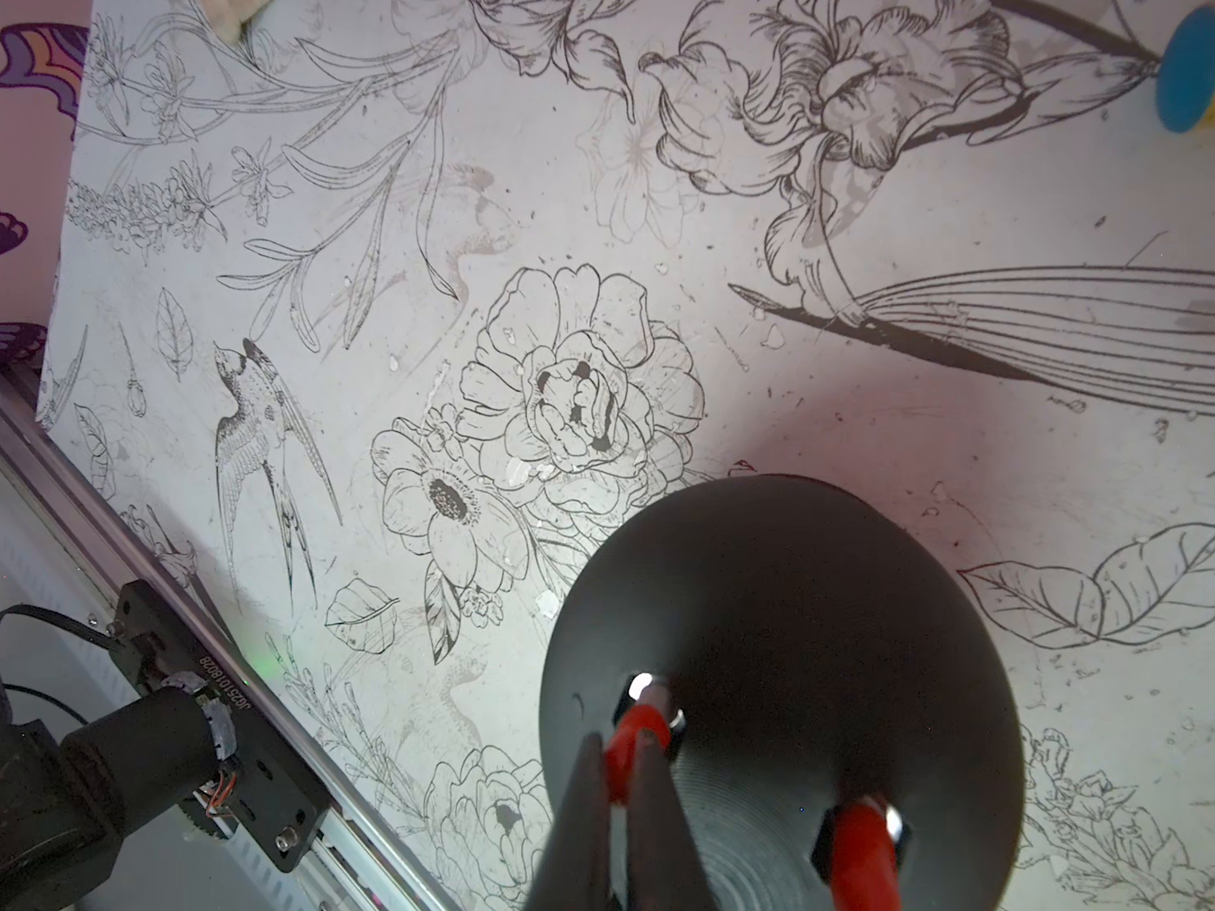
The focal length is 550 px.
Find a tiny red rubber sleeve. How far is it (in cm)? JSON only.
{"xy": [865, 891], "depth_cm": 8.4}
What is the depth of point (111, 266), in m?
0.335
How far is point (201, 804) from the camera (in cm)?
37.2
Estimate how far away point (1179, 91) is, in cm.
13.6
